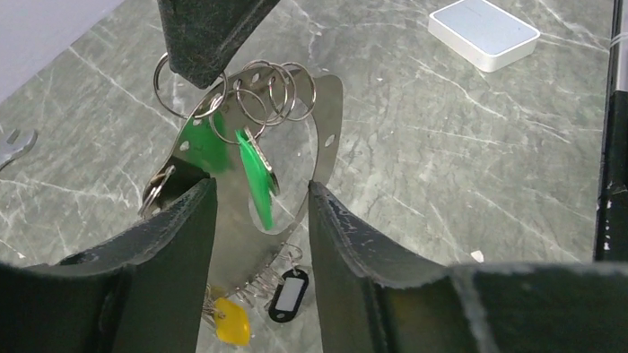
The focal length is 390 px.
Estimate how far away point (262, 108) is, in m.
0.148
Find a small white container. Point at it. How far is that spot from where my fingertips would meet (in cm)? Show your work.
Where the fingertips would meet: pixel (262, 186), depth ≈ 14.9 cm
Small white container: pixel (475, 28), depth ≈ 43.6 cm
Forward = object depth - fingertip depth = 43.6 - 14.9 = 28.7 cm
Right of the fingertips ≈ 23.0 cm
Down from the fingertips ≈ -14.5 cm
Straight-line distance = √(forward² + right² + down²) = √(28.7² + 23.0² + (-14.5)²) = 39.5 cm
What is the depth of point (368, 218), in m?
0.338
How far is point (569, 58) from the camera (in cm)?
40.9
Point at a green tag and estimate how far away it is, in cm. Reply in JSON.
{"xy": [258, 176], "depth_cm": 14.8}
